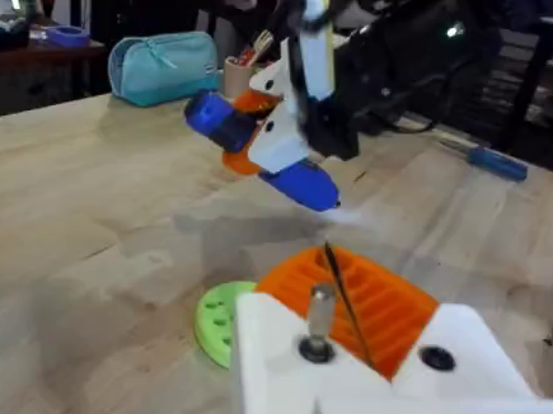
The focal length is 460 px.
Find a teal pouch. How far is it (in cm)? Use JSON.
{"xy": [164, 66], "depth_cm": 79.8}
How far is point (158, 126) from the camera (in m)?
0.73
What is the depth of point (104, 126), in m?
0.69
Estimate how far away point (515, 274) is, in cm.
53.7
